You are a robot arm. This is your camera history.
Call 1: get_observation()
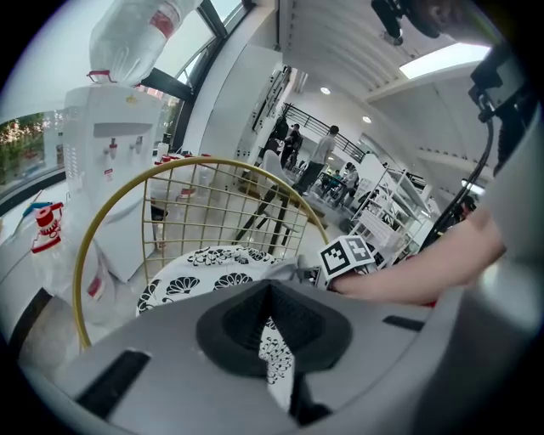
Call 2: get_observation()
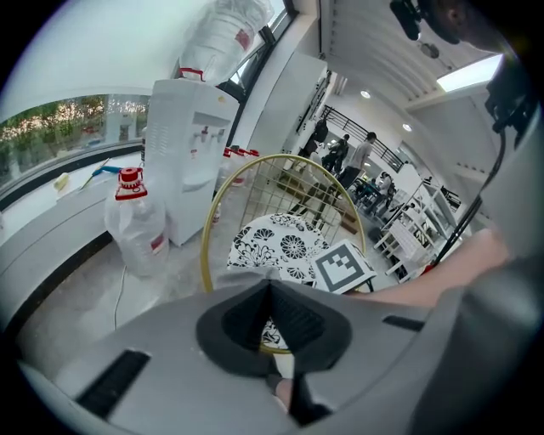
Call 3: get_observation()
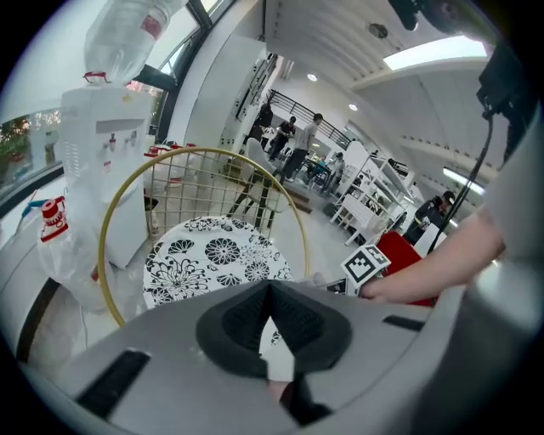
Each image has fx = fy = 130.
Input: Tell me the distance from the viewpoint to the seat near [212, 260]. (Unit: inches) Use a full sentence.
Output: Relative to the camera, the seat near [212, 260] sits at a depth of 13.5 inches.
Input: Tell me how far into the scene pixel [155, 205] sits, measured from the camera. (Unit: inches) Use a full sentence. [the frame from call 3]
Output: Measured from the camera, pixel [155, 205] is 28.9 inches away.
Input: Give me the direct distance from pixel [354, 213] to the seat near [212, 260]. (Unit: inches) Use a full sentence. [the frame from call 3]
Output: The real-world distance between pixel [354, 213] and the seat near [212, 260] is approximately 102.2 inches.
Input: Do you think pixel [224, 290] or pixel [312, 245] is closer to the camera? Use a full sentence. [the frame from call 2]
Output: In the comparison between pixel [224, 290] and pixel [312, 245], the closer to the camera is pixel [224, 290].
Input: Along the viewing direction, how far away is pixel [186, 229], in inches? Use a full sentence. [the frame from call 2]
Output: Pixel [186, 229] has a depth from the camera of 27.7 inches.
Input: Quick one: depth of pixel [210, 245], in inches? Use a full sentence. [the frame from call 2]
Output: Pixel [210, 245] sits 33.4 inches from the camera.
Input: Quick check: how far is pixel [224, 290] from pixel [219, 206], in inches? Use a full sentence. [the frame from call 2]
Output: A string stretched from pixel [224, 290] to pixel [219, 206] would measure 34.1 inches.
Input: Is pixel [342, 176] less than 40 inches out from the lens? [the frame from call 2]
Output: no
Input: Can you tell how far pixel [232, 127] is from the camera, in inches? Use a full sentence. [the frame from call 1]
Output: Looking through the camera, pixel [232, 127] is about 45.5 inches away.
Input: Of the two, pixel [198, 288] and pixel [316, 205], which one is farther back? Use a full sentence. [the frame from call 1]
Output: Of pixel [198, 288] and pixel [316, 205], the one with the larger depth is pixel [316, 205].
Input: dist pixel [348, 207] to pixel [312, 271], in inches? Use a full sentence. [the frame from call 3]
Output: The distance from pixel [348, 207] to pixel [312, 271] is 70.0 inches.
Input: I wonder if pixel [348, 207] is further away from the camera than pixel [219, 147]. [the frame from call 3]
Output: yes
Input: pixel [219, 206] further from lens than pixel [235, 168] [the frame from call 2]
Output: no
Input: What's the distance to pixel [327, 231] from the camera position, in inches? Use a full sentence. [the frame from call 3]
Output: Looking through the camera, pixel [327, 231] is about 92.3 inches away.
